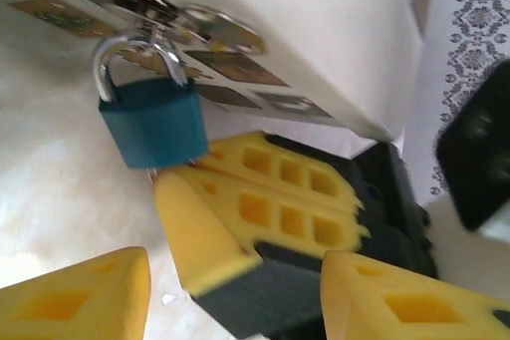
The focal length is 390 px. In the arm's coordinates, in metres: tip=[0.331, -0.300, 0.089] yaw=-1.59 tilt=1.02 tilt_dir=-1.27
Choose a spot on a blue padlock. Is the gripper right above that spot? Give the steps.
Blue padlock: pixel (151, 117)
Where the gripper would land: (61, 205)
Offset right in the picture ≈ -0.004 m
Offset up in the picture ≈ 0.035 m
Picture right, in the arm's axes = (cos(yaw), sin(yaw)) = (cos(-1.59), sin(-1.59)) = (-0.019, -1.000)
Picture up, in the arm's axes = (-sin(yaw), cos(yaw)) = (1.000, -0.019)
Move = offset right · picture right + offset up · picture up = -0.004 · (-0.019, -1.000) + 0.035 · (1.000, -0.019) = (0.035, 0.003) m
Target = tip + move = (0.331, -0.300) + (0.035, 0.003) = (0.366, -0.297) m
Length of the move = √(0.035² + 0.003²) = 0.035 m
Lined up (within 0.02 m)? 0.035 ≥ 0.02, so no
